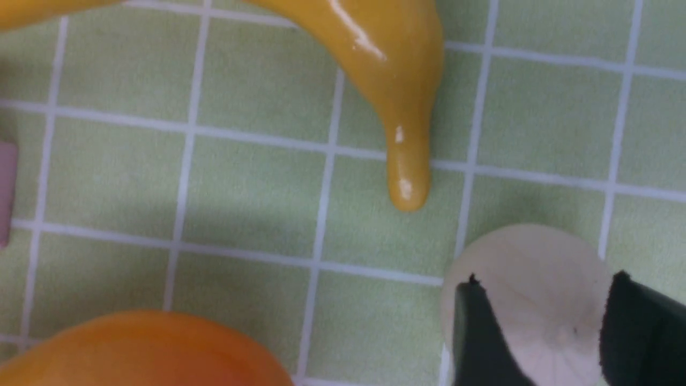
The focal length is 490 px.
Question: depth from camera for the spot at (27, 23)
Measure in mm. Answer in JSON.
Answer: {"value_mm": 165}

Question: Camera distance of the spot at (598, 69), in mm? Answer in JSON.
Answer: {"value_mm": 170}

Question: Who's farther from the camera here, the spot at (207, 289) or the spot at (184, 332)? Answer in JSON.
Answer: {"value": "spot at (207, 289)"}

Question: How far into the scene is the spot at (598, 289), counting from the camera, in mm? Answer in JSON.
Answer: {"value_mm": 149}

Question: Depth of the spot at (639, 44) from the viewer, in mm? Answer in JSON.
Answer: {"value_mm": 170}

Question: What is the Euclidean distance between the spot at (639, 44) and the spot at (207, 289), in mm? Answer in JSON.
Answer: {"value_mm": 174}

